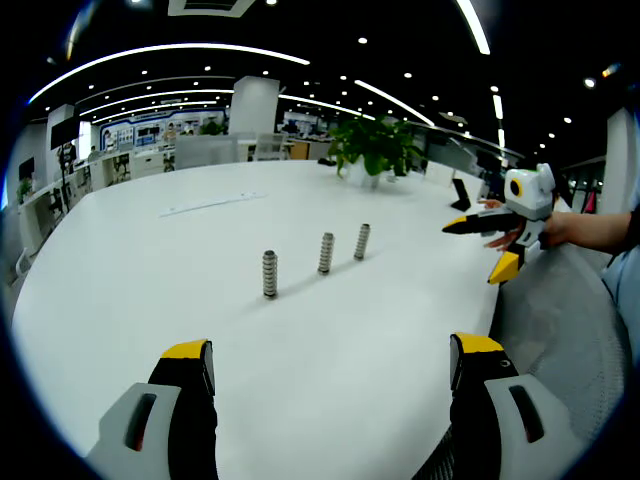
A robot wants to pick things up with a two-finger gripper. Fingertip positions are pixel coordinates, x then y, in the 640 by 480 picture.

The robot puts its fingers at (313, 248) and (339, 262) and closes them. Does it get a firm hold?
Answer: Yes

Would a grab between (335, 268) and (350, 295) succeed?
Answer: No

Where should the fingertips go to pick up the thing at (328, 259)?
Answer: [[305, 248], [348, 261]]

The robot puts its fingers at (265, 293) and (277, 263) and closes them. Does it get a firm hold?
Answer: Yes

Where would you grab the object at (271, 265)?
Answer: [[245, 278], [294, 273]]

